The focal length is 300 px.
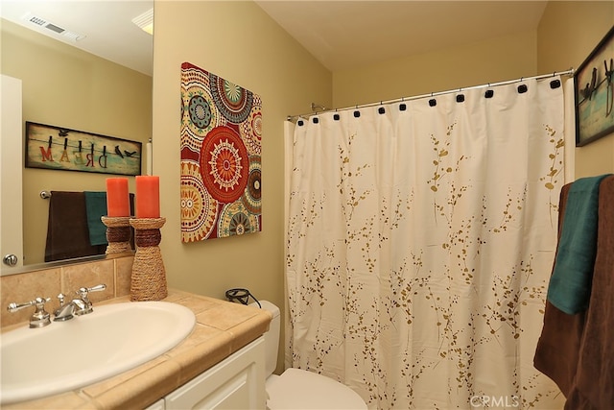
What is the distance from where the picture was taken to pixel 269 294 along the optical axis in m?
1.87

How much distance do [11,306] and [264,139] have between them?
133cm

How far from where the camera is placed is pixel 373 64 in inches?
99.7

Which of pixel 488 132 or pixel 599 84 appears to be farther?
pixel 488 132

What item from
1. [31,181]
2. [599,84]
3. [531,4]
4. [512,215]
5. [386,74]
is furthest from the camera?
[386,74]

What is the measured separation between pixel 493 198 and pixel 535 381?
865 mm

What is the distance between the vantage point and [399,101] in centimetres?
164

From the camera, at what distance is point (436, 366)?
5.10 ft

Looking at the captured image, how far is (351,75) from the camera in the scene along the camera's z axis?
2.63 meters

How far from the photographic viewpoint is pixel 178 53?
1275 millimetres

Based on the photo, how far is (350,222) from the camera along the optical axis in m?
1.77

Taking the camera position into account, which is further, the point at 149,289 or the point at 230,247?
the point at 230,247

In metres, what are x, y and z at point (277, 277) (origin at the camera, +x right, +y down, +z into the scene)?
(-0.19, 0.48, 1.96)

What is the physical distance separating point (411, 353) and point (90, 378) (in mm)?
1477

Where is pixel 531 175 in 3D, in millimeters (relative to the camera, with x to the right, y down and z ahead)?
(1054, -140, 1389)

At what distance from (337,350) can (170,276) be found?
1.13 m

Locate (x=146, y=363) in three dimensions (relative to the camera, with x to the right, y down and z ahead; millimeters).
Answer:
(-348, 343, 639)

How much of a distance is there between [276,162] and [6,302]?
1387mm

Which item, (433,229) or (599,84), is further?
(433,229)

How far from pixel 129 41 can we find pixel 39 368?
109cm

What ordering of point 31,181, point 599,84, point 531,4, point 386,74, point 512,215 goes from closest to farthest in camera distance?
point 31,181
point 599,84
point 512,215
point 531,4
point 386,74

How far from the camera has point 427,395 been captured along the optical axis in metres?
1.57

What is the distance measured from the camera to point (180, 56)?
4.21 ft
